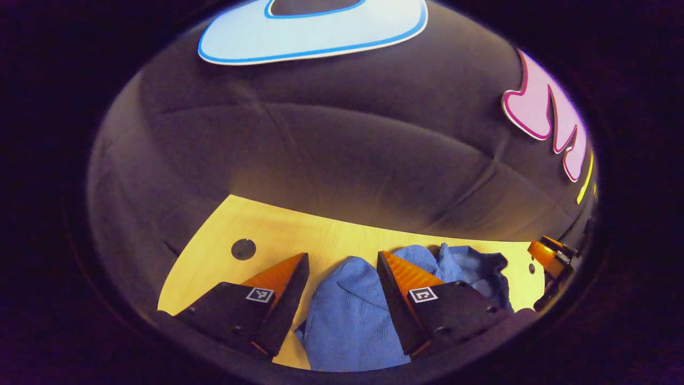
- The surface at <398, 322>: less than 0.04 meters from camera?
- no
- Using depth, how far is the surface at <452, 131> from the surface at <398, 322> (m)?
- 0.211 meters
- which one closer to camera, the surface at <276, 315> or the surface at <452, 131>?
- the surface at <276, 315>
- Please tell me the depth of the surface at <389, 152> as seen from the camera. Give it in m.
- 0.194 meters
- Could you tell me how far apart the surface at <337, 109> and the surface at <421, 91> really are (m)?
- 0.091 meters
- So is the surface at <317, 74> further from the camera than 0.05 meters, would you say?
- yes
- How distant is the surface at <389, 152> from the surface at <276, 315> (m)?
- 0.206 meters
